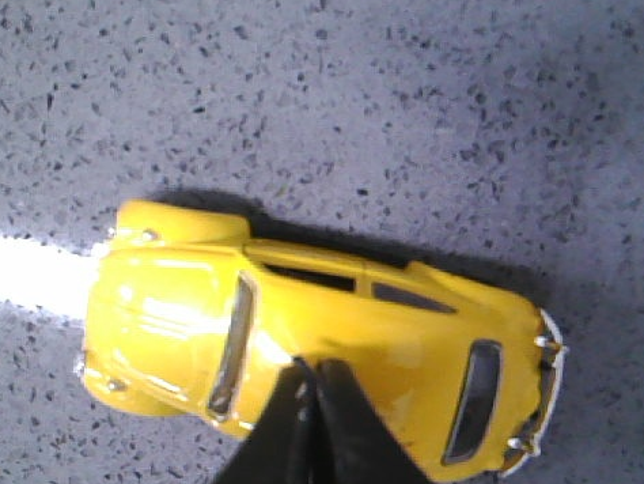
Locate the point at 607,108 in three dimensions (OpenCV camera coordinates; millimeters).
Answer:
(69, -32, 162)

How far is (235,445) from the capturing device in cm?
17.0

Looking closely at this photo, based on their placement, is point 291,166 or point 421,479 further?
point 291,166

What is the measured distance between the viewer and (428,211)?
0.164 m

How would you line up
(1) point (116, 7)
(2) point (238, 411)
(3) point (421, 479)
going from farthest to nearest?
(1) point (116, 7)
(2) point (238, 411)
(3) point (421, 479)

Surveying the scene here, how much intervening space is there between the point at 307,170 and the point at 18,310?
3.14 inches

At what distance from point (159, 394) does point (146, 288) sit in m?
0.022

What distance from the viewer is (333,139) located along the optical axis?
0.163m

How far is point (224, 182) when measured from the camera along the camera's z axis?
164 mm

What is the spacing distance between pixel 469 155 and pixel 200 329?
3.06 inches

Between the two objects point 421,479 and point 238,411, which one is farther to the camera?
point 238,411

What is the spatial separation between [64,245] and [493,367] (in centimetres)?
10.6

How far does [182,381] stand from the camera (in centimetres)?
13.5

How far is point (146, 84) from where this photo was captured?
161 millimetres

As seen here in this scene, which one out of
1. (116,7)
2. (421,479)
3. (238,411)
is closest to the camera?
(421,479)

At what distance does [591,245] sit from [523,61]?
4.8 centimetres

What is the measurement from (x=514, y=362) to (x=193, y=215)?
75mm

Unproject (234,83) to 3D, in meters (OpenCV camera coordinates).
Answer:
(-0.021, -0.038, 0.161)

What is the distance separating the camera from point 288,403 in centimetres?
9.9

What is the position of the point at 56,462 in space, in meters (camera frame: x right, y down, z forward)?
(-0.067, 0.056, 0.170)

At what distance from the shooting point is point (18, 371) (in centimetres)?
16.8

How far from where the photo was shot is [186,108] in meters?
0.162

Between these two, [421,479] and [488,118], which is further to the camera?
[488,118]
